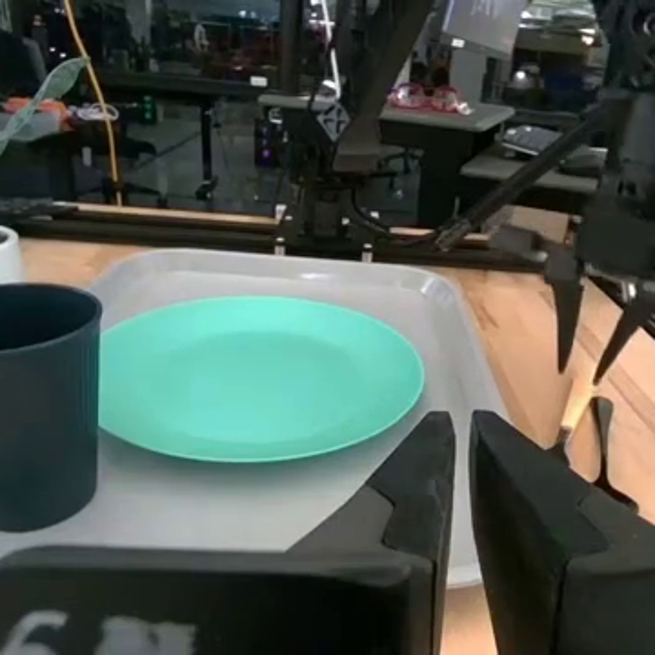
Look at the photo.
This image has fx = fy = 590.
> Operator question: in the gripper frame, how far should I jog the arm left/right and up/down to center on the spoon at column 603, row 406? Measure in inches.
Go 5.8 inches right and 6.3 inches down.
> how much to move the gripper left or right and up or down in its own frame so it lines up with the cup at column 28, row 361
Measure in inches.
You'd move 6.7 inches left and 1.6 inches down.
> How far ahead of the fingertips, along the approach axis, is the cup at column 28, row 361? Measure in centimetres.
Approx. 13.3 centimetres.
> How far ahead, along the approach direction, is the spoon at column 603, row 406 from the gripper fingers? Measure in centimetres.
Still 32.7 centimetres.
